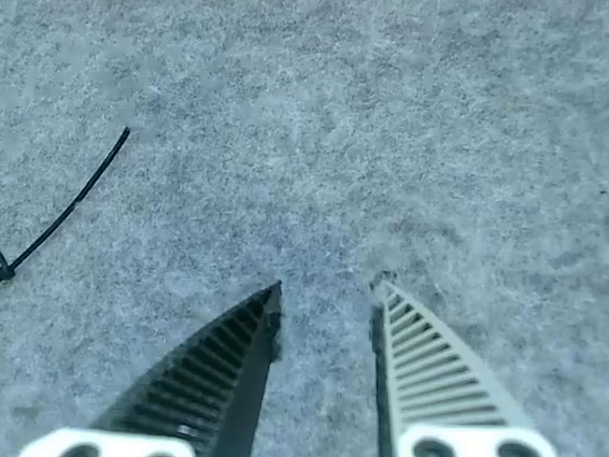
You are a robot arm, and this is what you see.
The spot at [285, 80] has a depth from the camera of 0.18 m.
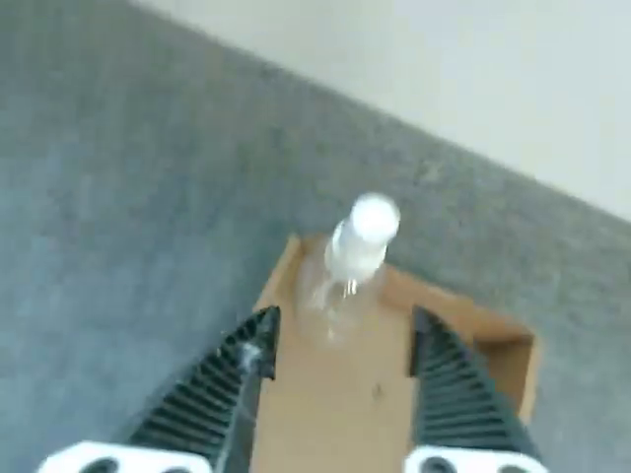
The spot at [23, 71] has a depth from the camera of 0.33 m.
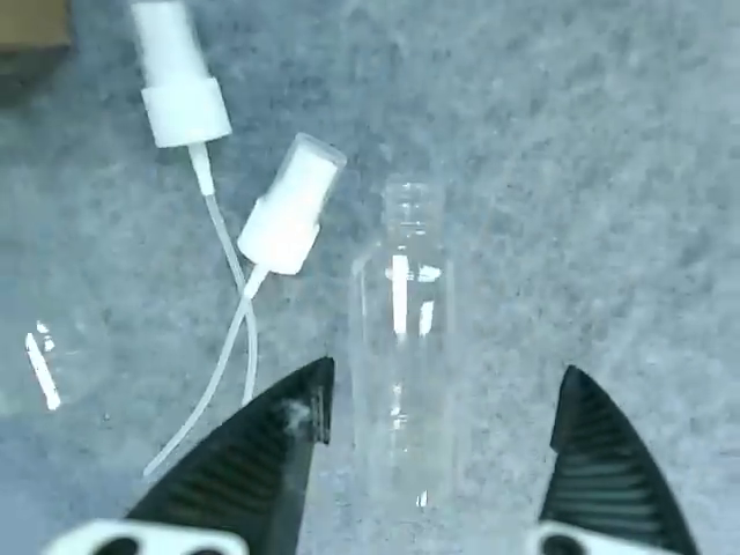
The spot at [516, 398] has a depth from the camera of 0.21 m.
